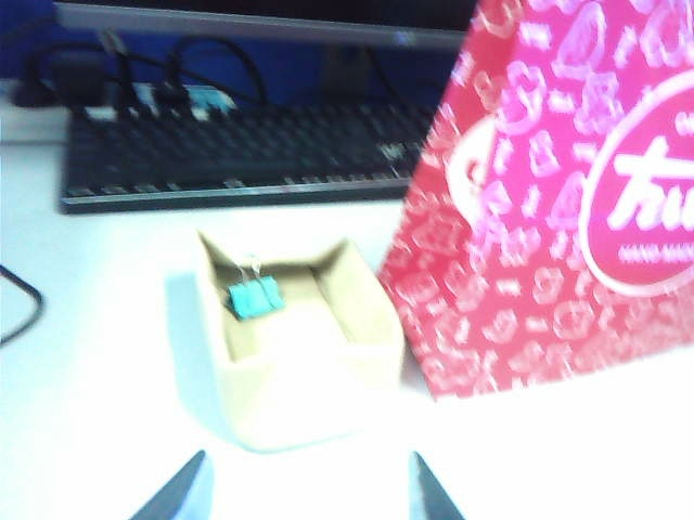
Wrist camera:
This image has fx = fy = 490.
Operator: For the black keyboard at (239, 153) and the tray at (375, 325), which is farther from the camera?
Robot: black keyboard
